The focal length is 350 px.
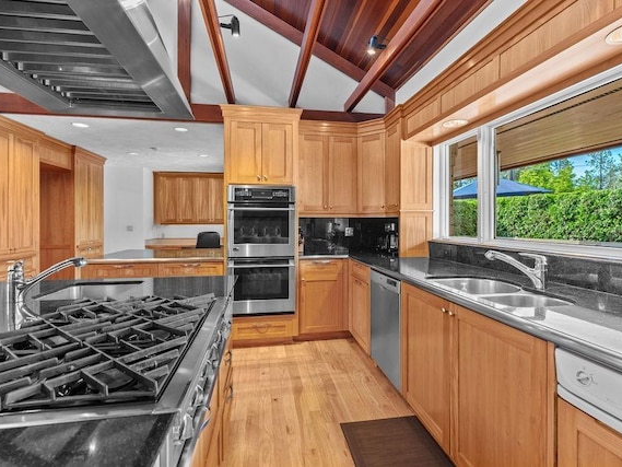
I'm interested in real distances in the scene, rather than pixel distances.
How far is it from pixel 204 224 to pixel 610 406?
6.80 m

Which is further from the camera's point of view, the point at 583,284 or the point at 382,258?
the point at 382,258

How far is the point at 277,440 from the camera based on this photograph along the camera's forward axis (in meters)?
2.00

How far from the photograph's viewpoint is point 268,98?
12.9ft

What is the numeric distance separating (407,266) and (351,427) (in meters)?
1.18

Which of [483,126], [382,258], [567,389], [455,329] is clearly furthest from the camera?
[382,258]

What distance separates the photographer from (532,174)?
2.32 metres

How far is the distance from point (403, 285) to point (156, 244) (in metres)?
5.41

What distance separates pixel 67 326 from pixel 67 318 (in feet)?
0.40

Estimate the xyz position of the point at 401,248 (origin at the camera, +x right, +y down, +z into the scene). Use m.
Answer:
(0.87, 0.15, 3.31)

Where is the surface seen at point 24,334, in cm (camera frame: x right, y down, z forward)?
(-80, 28, 99)

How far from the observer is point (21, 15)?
893 millimetres

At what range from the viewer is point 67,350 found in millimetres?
872

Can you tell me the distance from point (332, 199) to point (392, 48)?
1784 millimetres

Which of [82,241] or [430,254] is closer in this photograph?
[430,254]

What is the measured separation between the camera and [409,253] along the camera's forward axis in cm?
331

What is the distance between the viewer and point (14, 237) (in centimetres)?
383

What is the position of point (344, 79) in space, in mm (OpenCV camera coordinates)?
(387, -1755, 3948)

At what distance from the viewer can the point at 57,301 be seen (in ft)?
5.00

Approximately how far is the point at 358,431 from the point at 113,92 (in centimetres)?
214

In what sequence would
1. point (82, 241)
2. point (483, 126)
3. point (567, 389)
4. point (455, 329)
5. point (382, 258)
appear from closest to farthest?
point (567, 389)
point (455, 329)
point (483, 126)
point (382, 258)
point (82, 241)

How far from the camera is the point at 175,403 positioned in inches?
26.7

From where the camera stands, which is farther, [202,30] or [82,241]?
[82,241]
